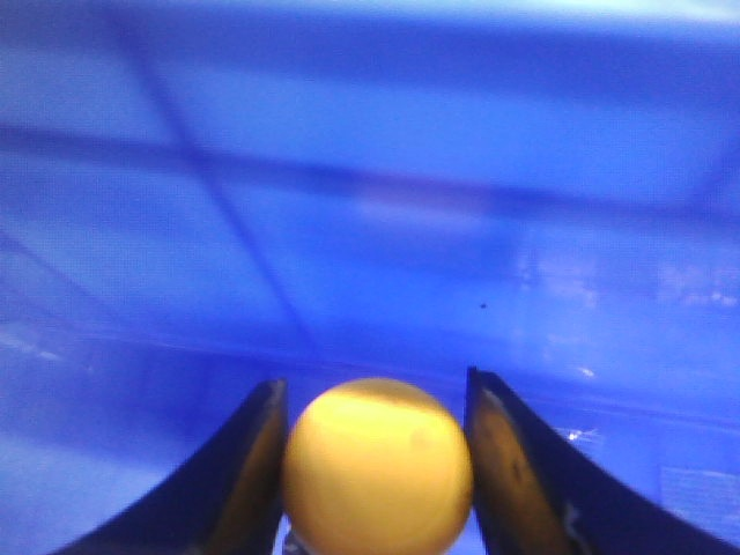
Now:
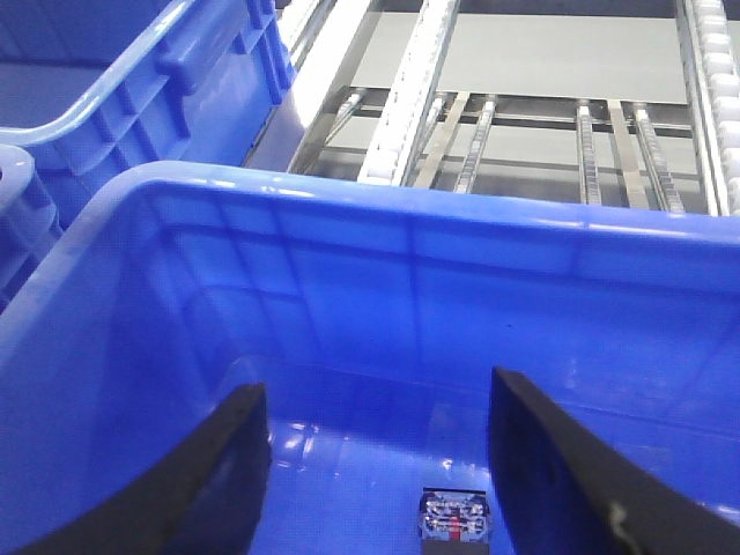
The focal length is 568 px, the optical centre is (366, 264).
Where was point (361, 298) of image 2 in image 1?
[139, 248]
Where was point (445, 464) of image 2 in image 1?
hidden
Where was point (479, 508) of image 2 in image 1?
out of view
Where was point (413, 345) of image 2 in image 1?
[287, 322]
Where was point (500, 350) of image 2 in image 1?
[461, 338]
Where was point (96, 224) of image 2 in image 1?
out of view
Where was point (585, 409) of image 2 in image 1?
[611, 409]
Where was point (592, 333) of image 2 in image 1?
[683, 326]
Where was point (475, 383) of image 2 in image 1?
[415, 370]
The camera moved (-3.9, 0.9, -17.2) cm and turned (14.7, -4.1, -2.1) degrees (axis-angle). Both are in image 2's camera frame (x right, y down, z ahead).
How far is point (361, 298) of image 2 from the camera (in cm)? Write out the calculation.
Same point in image 1: (139, 248)
Lens distortion: small
With the camera's turn undone = (139, 248) rotated by (-14.7, 4.1, 2.1) degrees = (178, 387)
Shift in x = 178 - 361 = -183 px
Pixels from centre = 178 - 366 = -188 px
Depth = (focal length × move right - pixels from centre × move ahead) / shift = (568 × (-3.9) - (-188) × (-17.2)) / (-183) = (-2215.2 - 3233.6) / (-183) = -5448.8 / (-183) = 29.8 cm
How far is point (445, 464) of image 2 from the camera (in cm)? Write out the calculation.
Same point in image 1: hidden, so can't triangulate
Depth by eye ≈ 32.9 cm
